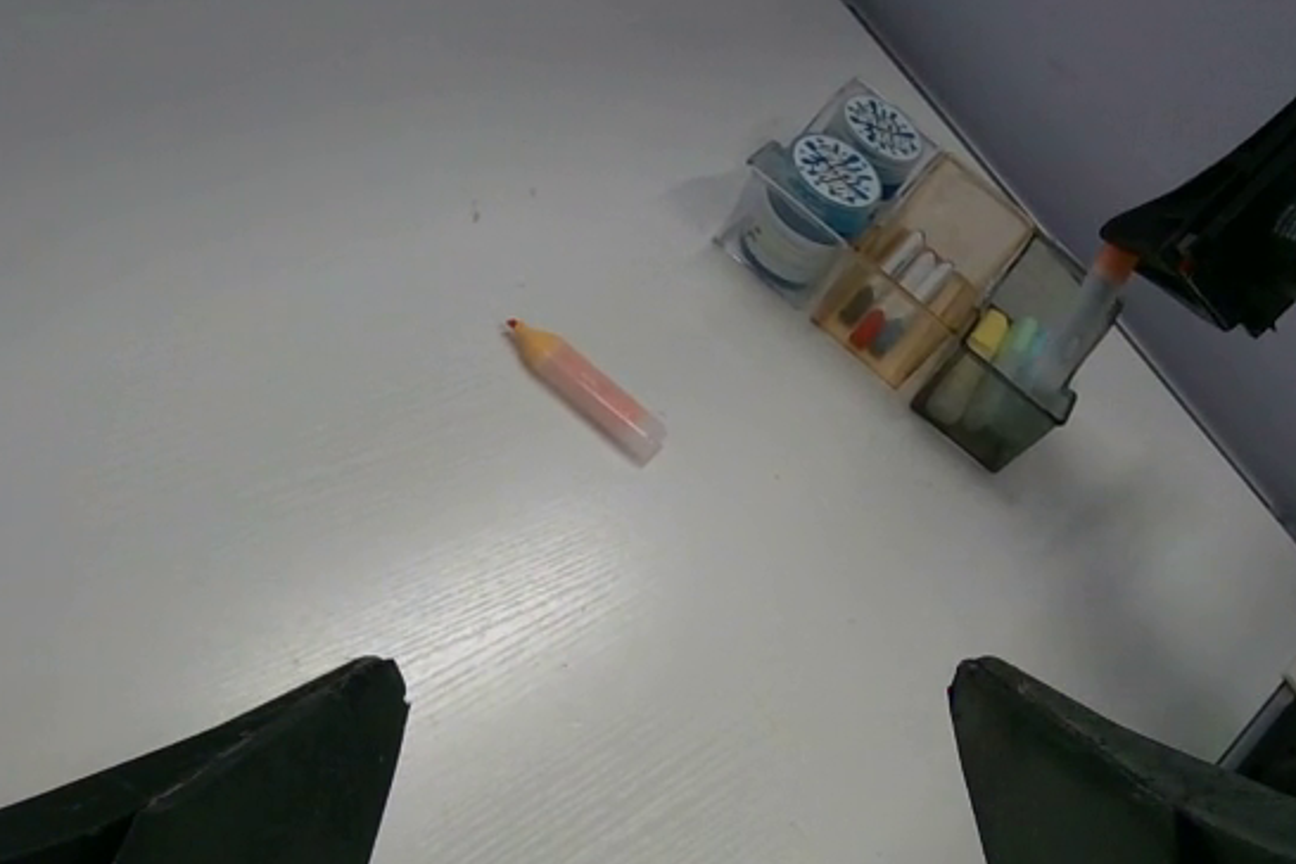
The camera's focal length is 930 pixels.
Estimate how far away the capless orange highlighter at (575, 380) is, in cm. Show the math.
True size ≈ 10.6 cm
Endpoints: (506, 321), (658, 450)
Size in pixels = √((658 − 506)² + (450 − 321)²) = 199 px
Distance = focal length × true size ÷ size in pixels = 930 × 10.6 ÷ 199 = 49.5 cm
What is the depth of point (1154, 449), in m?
0.691
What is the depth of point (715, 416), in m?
0.530
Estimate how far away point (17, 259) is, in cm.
40.7
